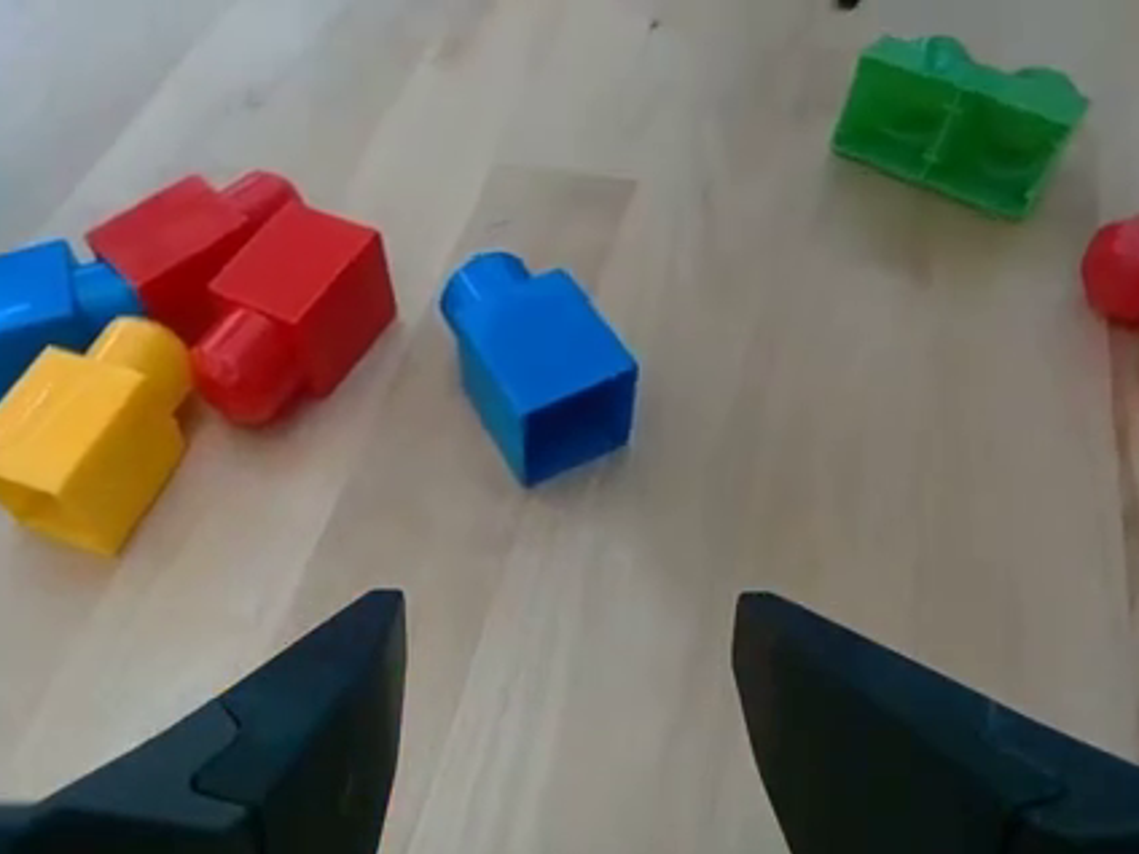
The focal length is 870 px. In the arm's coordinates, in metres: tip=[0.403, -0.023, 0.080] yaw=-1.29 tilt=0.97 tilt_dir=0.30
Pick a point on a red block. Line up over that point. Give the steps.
Red block: pixel (304, 296)
Going straight down, the gripper lands at: (551, 825)
Gap right in the picture ≈ -0.058 m
Gap up in the picture ≈ 0.122 m
Picture right, in the arm's axes = (cos(yaw), sin(yaw)) = (cos(-1.29), sin(-1.29)) = (0.277, -0.961)
Picture up, in the arm's axes = (-sin(yaw), cos(yaw)) = (0.961, 0.277)
Move = gap right × picture right + gap up × picture up = -0.058 × (0.277, -0.961) + 0.122 × (0.961, 0.277) = (0.101, 0.090) m
Goal = tip + move = (0.403, -0.023) + (0.101, 0.090) = (0.504, 0.067) m
Distance to move = √(0.101² + 0.090²) = 0.135 m
Lined up already (within 0.02 m)? 0.135 ≥ 0.02, so no
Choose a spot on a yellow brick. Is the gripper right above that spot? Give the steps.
Yellow brick: pixel (71, 455)
Going straight down, the gripper lands at: (551, 825)
Gap right in the picture ≈ -0.108 m
Gap up in the picture ≈ 0.075 m
Picture right, in the arm's axes = (cos(yaw), sin(yaw)) = (cos(-1.29), sin(-1.29)) = (0.277, -0.961)
Picture up, in the arm's axes = (-sin(yaw), cos(yaw)) = (0.961, 0.277)
Move = gap right × picture right + gap up × picture up = -0.108 × (0.277, -0.961) + 0.075 × (0.961, 0.277) = (0.042, 0.125) m
Goal = tip + move = (0.403, -0.023) + (0.042, 0.125) = (0.445, 0.102) m
Distance to move = √(0.042² + 0.125²) = 0.132 m
Lined up (within 0.02 m)? 0.132 ≥ 0.02, so no
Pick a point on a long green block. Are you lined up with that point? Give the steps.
Long green block: pixel (960, 124)
Going straight down, the gripper lands at: (551, 825)
Gap right in the picture ≈ 0.130 m
Gap up in the picture ≈ 0.190 m
Picture right, in the arm's axes = (cos(yaw), sin(yaw)) = (cos(-1.29), sin(-1.29)) = (0.277, -0.961)
Picture up, in the arm's axes = (-sin(yaw), cos(yaw)) = (0.961, 0.277)
Move = gap right × picture right + gap up × picture up = 0.130 × (0.277, -0.961) + 0.190 × (0.961, 0.277) = (0.219, -0.072) m
Goal = tip + move = (0.403, -0.023) + (0.219, -0.072) = (0.622, -0.095) m
Distance to move = √(0.219² + (-0.072)²) = 0.231 m
Lined up (within 0.02 m)? 0.231 ≥ 0.02, so no
